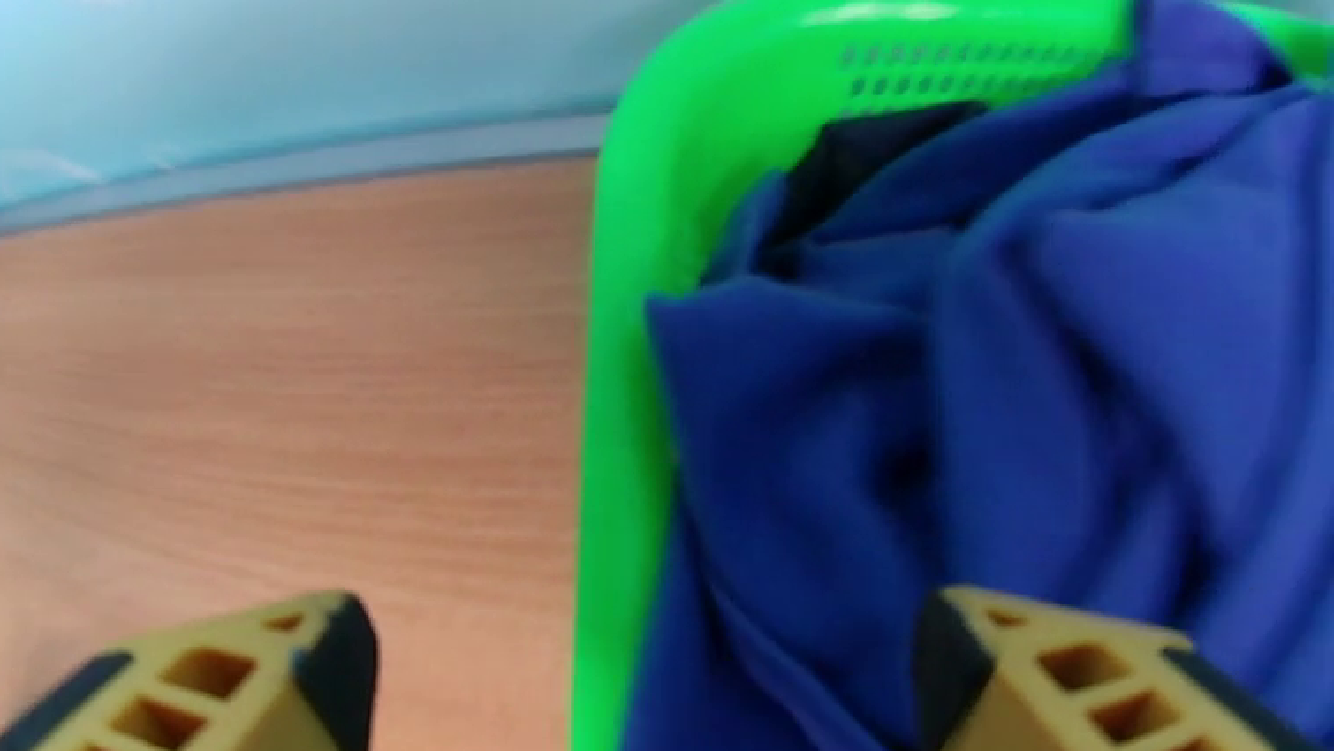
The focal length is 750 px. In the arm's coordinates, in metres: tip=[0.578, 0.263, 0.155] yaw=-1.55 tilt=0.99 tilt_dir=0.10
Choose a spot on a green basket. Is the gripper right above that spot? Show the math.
Green basket: at (628, 334)
Spot straight below the gripper: (690, 640)
Error right in the image ≈ -0.012 m
Error up in the image ≈ 0.064 m
Image right, in the arm's axes = (cos(yaw), sin(yaw)) = (cos(-1.55), sin(-1.55)) = (0.021, -1.000)
Image up, in the arm's axes = (-sin(yaw), cos(yaw)) = (1.000, 0.021)
Move = error right · image right + error up · image up = -0.012 · (0.021, -1.000) + 0.064 · (1.000, 0.021) = (0.064, 0.013) m
Target = tip + move = (0.578, 0.263) + (0.064, 0.013) = (0.642, 0.276) m
Distance to move = √(0.064² + 0.013²) = 0.065 m
Lined up (within 0.02 m)? 0.065 ≥ 0.02, so no
